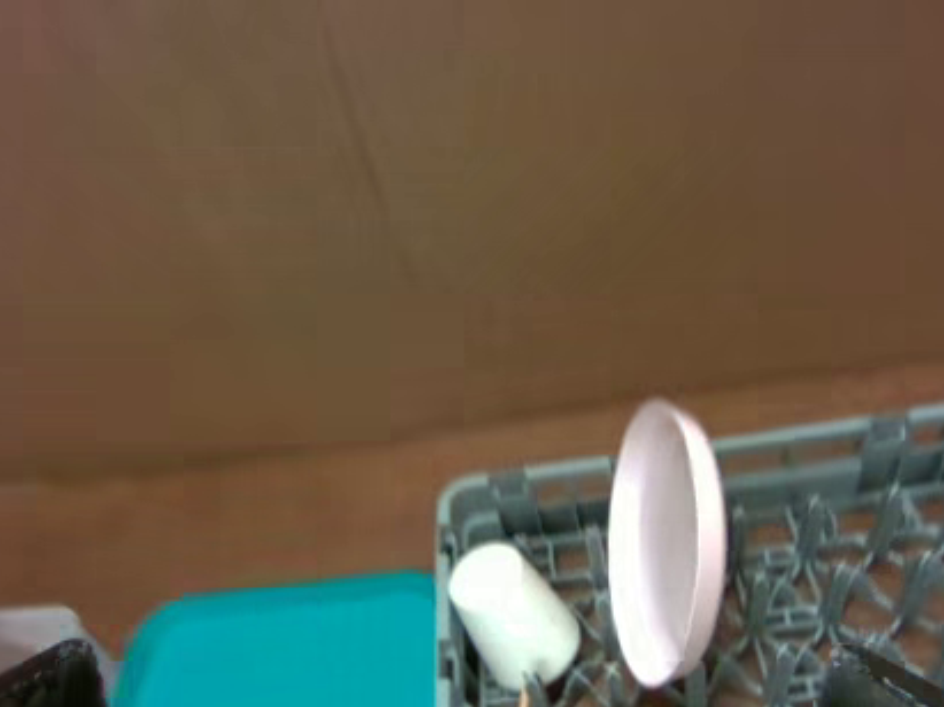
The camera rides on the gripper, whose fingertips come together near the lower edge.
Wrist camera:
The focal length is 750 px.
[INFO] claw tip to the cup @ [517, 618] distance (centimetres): 42.2
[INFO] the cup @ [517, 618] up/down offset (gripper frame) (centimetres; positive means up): -26.4
